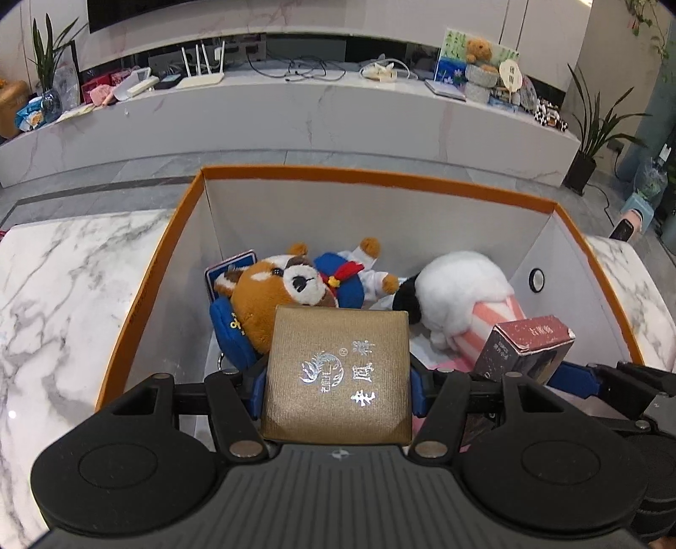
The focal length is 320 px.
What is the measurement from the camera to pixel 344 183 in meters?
0.216

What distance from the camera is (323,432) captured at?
10.5 centimetres

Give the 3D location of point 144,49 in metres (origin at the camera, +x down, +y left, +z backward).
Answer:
(-1.038, 0.885, -0.887)

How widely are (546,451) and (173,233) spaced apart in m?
0.200

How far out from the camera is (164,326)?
15.7 centimetres

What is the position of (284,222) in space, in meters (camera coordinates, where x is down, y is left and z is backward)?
(-0.045, 0.044, -0.232)

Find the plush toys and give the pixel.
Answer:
[296, 287]

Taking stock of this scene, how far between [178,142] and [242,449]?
1.418m

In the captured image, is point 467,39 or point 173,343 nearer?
point 173,343

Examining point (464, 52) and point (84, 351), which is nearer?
point (84, 351)

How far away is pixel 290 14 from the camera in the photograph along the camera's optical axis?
3.008 ft

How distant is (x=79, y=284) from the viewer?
24.0cm

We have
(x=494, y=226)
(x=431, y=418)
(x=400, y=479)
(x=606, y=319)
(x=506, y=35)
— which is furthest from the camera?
(x=506, y=35)

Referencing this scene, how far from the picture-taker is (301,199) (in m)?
0.221

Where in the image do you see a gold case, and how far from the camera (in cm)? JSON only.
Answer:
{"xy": [338, 372], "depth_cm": 11.1}

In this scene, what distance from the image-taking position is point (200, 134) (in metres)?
1.118

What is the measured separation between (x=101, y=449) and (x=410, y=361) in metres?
0.108

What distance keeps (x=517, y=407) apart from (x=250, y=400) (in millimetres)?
82

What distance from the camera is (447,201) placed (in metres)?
0.224

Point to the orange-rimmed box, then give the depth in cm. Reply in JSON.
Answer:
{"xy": [148, 292], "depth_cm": 14.1}
